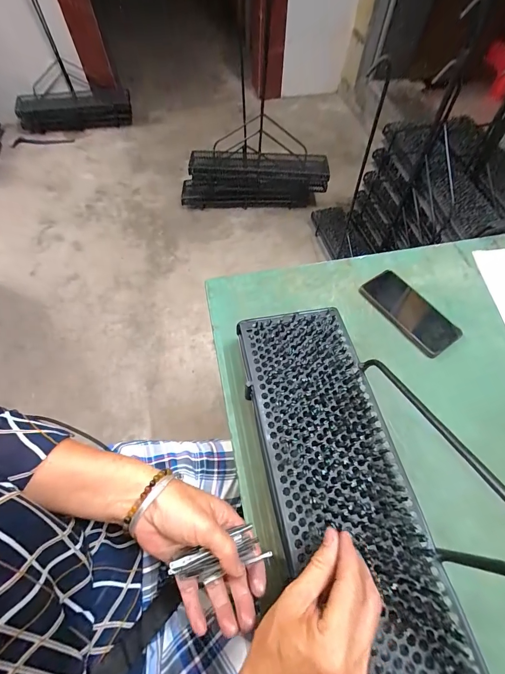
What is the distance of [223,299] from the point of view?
537mm

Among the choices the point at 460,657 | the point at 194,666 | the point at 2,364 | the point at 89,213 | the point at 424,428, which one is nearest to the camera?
the point at 460,657

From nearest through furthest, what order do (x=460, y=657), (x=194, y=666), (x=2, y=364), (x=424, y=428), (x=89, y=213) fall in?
(x=460, y=657) < (x=194, y=666) < (x=424, y=428) < (x=2, y=364) < (x=89, y=213)

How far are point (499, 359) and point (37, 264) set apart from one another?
65.53 inches

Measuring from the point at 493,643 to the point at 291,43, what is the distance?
8.495ft

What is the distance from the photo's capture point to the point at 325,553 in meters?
0.260

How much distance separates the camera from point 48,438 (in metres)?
0.307

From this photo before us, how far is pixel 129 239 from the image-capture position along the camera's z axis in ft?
4.935

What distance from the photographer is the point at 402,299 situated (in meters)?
0.540

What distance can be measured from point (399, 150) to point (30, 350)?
162.3 cm

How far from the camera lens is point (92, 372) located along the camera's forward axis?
1178mm

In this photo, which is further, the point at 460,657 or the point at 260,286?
the point at 260,286

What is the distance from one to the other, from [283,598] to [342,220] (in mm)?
1451

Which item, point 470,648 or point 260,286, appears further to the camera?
point 260,286

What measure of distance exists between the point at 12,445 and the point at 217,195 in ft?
4.912

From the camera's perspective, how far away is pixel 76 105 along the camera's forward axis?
2.083m

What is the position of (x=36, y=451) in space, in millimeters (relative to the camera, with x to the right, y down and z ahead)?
(-202, 107, 292)

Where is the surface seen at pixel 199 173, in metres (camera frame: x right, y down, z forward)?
(-0.246, -0.753, 1.444)

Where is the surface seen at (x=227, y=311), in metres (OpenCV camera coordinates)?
(-0.042, -0.042, 0.524)

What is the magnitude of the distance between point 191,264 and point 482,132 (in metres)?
1.118

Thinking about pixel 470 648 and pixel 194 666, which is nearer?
pixel 470 648

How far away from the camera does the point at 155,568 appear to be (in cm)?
35.9

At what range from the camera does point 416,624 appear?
0.280 m
